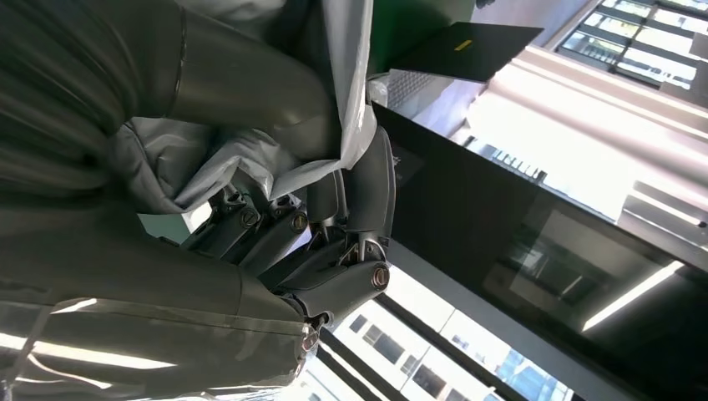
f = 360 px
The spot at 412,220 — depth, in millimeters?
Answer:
About 317 millimeters
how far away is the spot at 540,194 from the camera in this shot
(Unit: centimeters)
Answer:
About 33.3 centimeters
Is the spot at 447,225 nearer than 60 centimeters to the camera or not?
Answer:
Yep
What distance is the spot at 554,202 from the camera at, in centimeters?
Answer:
About 32.8 centimeters
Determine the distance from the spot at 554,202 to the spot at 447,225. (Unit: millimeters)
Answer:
About 106 millimeters
